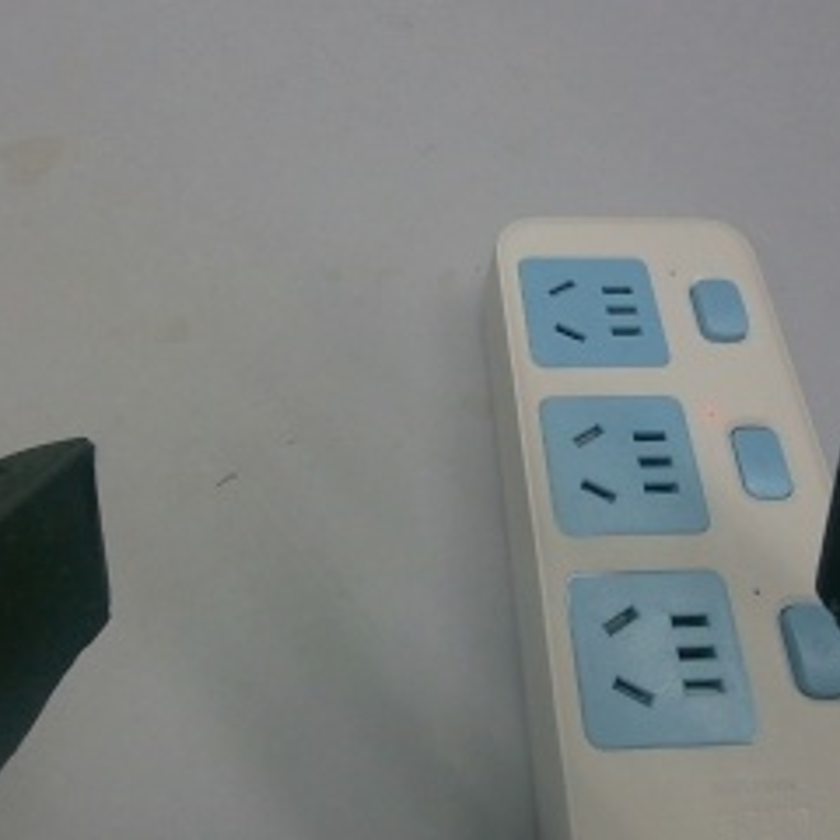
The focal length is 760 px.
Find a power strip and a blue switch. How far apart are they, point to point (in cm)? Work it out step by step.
Power strip: at (722, 726), depth ≈ 14.4 cm
Blue switch: at (820, 652), depth ≈ 15.0 cm
Difference across the image ≈ 2.5 cm
Depth difference = 15.0 − 14.4 = 0.6 cm
Total distance = √(difference across the image² + depth difference²) = √(2.5² + 0.6²) = 2.6 cm
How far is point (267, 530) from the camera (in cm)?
19.1
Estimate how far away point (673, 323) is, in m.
0.190
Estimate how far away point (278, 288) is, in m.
0.227
